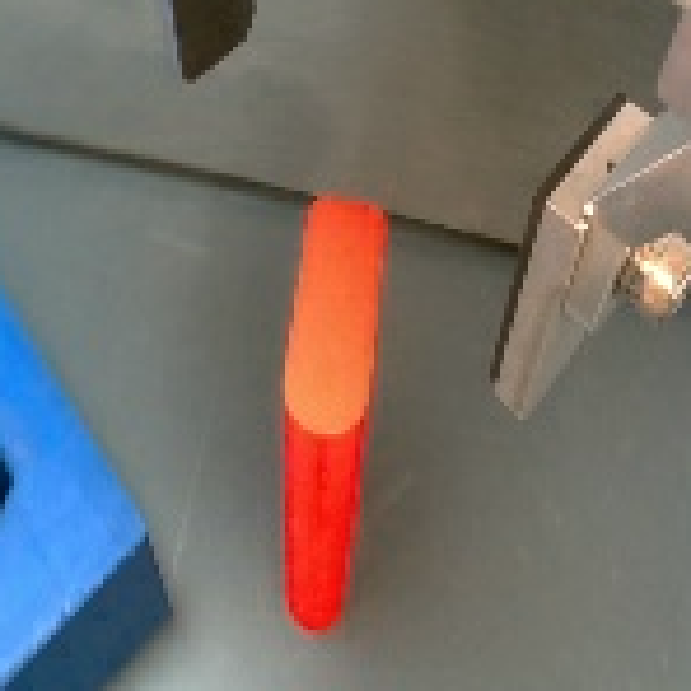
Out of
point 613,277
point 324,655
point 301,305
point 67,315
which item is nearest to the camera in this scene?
point 613,277

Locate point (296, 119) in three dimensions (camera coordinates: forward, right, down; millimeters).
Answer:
(308, -21, -73)

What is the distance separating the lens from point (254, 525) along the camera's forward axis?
0.257 metres

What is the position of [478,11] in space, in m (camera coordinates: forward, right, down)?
(0.294, 0.054, -0.101)

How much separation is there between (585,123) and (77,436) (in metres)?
0.215

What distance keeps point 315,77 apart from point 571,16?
0.105 metres

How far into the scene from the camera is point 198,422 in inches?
10.73

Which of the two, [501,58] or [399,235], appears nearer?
[501,58]

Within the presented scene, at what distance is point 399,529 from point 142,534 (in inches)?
3.77

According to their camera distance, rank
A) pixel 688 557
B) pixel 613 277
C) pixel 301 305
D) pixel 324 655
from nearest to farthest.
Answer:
pixel 613 277
pixel 301 305
pixel 324 655
pixel 688 557

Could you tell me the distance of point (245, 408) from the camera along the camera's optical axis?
27.7cm

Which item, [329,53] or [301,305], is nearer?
[301,305]

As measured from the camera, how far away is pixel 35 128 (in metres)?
0.319

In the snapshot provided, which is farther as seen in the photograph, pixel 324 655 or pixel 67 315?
pixel 67 315

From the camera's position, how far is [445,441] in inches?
10.87

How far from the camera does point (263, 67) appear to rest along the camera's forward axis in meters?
0.306

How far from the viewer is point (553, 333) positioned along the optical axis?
0.404 ft

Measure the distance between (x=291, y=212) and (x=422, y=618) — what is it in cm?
14.3

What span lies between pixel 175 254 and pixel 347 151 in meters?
0.080

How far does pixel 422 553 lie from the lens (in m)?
0.256

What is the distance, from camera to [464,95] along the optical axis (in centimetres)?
30.0

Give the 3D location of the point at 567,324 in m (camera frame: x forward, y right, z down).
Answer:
(0.122, 0.037, -0.003)

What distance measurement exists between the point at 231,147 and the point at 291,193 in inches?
1.20
